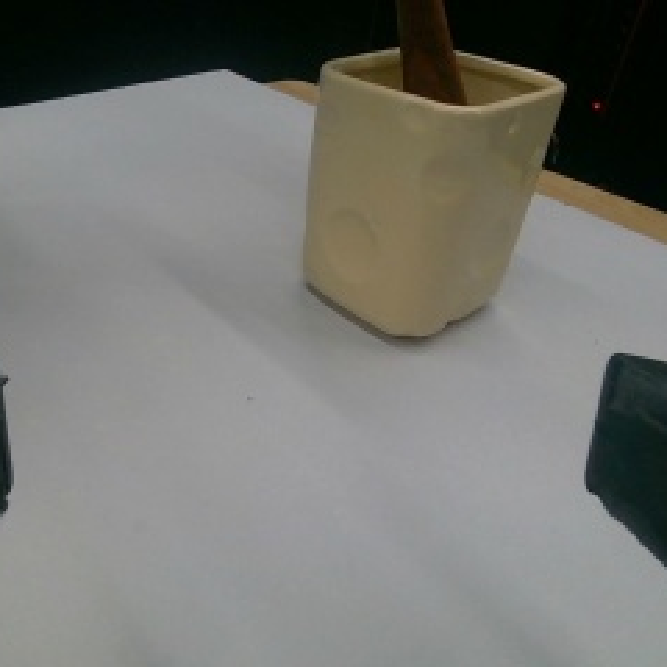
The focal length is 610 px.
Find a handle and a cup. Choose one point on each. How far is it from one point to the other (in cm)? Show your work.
Handle: pixel (429, 43), depth: about 24.3 cm
Cup: pixel (415, 195), depth: about 23.4 cm
Difference across the image: about 6.5 cm
Depth difference = 24.3 - 23.4 = 0.9 cm
Straight-line distance = sqrt(difference across the image^2 + depth difference^2) = sqrt(6.5^2 + 0.9^2) = 6.6 cm
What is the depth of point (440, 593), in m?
0.184
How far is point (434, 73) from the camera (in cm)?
25.1
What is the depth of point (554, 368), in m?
0.272
